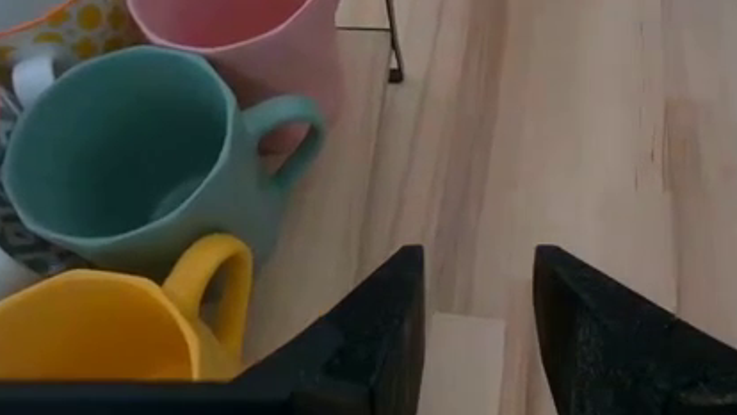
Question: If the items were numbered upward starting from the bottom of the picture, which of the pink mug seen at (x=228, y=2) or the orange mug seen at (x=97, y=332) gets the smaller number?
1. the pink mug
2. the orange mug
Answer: 2. the orange mug

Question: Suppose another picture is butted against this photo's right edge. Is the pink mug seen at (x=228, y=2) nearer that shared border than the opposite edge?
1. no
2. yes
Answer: 1. no

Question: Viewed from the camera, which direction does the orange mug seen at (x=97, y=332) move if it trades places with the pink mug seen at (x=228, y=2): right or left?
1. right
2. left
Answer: 1. right

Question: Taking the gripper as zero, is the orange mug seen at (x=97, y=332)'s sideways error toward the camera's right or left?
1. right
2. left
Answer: 2. left

